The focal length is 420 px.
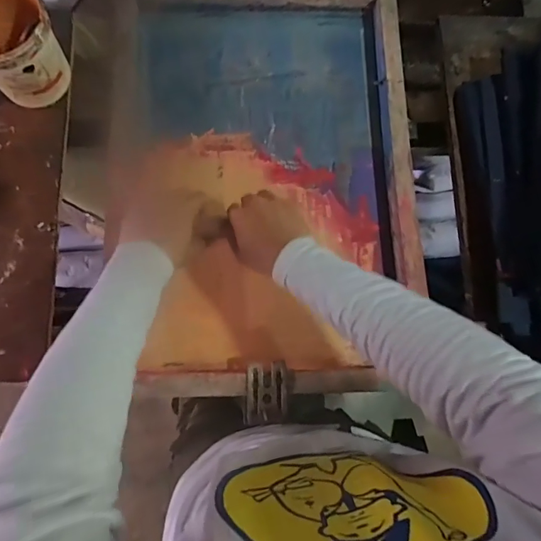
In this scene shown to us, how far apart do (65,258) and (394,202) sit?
1.055 meters

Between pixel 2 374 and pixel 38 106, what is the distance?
1.332ft

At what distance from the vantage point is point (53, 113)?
64.4 centimetres

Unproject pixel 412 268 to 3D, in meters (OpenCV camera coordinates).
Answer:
(0.200, -0.003, 0.597)

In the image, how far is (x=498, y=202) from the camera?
61.8 cm

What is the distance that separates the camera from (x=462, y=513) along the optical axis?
0.295 m

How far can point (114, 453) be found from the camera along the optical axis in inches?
13.89

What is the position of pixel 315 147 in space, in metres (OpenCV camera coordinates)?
(0.072, -0.195, 0.663)

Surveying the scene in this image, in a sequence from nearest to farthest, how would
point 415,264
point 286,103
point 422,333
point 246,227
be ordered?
1. point 422,333
2. point 246,227
3. point 415,264
4. point 286,103

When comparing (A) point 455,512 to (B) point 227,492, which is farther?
(B) point 227,492

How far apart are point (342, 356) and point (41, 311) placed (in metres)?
0.438

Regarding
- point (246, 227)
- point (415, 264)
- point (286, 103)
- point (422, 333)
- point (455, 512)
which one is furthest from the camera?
point (286, 103)

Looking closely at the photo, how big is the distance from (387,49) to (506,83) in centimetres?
18.8

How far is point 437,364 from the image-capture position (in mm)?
373

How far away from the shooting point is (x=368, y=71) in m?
0.700

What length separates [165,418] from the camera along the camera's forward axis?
4.461 ft

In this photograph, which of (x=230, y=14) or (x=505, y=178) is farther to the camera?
(x=230, y=14)

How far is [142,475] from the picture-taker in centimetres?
128.1

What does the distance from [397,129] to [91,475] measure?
0.595 meters

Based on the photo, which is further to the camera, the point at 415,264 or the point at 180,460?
the point at 180,460

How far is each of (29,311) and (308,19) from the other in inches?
25.82

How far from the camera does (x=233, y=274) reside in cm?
61.0

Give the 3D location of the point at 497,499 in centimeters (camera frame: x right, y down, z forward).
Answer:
(15.7, 15.9, 29.8)
